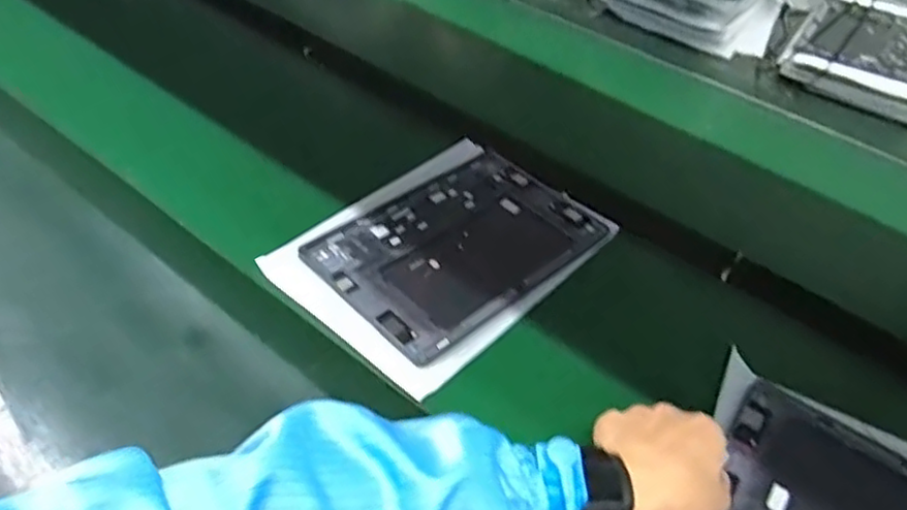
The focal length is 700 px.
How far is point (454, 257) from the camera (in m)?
0.651
